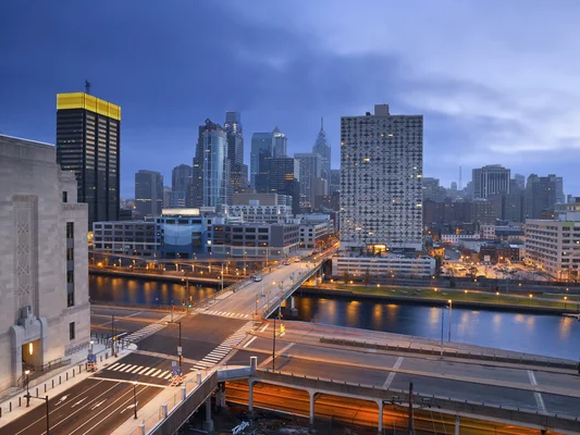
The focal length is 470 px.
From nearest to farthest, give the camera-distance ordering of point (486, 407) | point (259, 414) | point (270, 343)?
point (486, 407) → point (259, 414) → point (270, 343)

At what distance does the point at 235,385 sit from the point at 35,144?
26077 mm

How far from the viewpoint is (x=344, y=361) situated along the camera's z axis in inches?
1609

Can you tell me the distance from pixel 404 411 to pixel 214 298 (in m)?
38.5

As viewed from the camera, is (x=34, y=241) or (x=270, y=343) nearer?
(x=34, y=241)

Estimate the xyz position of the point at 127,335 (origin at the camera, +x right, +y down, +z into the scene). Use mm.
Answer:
(-16813, 12260, 48692)

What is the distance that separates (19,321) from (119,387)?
921 centimetres

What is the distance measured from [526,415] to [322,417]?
14362 millimetres

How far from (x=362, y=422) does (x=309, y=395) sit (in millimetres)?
5020

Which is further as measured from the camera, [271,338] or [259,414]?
[271,338]

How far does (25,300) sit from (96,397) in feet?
32.6

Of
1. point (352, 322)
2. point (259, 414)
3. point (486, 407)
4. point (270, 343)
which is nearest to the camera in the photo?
point (486, 407)

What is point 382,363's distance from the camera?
132 feet

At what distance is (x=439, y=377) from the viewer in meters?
36.8

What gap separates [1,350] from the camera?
33308mm

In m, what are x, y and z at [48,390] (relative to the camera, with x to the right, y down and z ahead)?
(-17.22, 12.39, 33.51)

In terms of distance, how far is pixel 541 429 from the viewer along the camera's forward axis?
29.5m

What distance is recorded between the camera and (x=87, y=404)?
3108cm

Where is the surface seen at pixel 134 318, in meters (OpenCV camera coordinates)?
(-18.62, 12.06, 56.17)

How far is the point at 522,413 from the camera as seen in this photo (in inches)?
1178

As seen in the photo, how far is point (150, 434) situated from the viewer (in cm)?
2662

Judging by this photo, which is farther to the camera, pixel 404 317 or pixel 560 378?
pixel 404 317

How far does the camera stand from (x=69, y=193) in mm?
43436
